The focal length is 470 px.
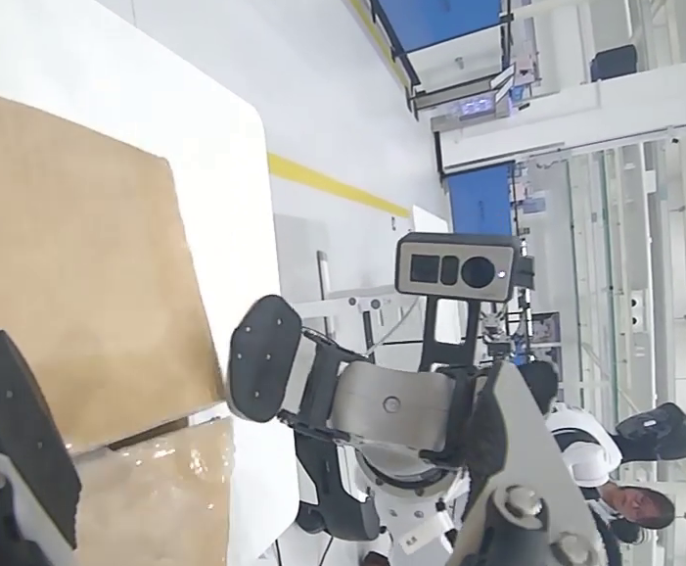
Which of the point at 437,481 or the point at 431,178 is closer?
the point at 437,481

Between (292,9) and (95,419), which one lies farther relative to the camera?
(292,9)

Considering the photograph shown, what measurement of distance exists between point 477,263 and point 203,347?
0.535 feet

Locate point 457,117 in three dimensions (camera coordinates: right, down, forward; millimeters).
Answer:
(1328, -1947, 6142)

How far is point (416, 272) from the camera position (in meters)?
0.292

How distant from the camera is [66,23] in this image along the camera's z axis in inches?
14.30

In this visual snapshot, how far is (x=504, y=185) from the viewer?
633.5cm

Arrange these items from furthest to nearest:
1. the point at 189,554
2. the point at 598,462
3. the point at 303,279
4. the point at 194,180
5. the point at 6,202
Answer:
the point at 303,279
the point at 598,462
the point at 194,180
the point at 189,554
the point at 6,202

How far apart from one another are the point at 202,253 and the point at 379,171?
3.621 m

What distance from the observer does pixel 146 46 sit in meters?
0.459

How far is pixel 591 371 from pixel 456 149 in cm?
322.8

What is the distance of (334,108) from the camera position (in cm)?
311.9

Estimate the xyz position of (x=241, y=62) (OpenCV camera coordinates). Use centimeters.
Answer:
(-42.9, -93.1, 203.1)

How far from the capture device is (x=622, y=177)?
6337 millimetres

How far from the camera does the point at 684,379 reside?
5.754m

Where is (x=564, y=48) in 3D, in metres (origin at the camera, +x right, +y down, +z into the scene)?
(2.330, -2.494, 5.676)

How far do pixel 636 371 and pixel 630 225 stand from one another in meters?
1.747

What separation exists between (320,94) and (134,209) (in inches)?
115.42

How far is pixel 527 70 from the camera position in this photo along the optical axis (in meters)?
5.721

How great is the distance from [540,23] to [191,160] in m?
6.143

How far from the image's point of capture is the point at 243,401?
0.203 meters

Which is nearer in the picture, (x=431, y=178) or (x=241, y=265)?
(x=241, y=265)

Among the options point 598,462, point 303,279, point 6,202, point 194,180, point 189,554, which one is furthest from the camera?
point 303,279
